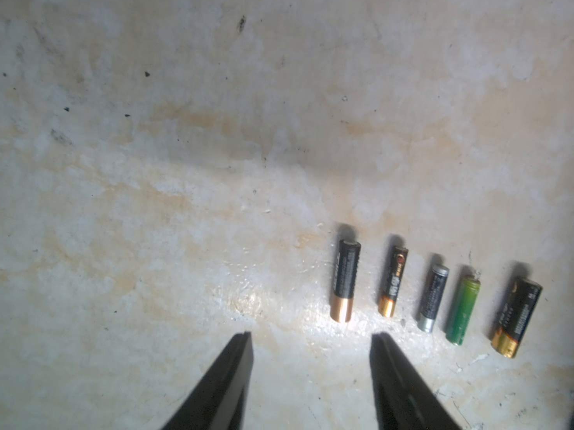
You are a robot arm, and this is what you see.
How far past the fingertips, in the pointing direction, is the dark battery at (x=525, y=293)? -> Around 5.8 centimeters
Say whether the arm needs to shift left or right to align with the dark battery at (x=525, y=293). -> Right
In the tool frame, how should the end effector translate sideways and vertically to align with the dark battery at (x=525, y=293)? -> 13.0 centimeters right and 3.6 centimeters down
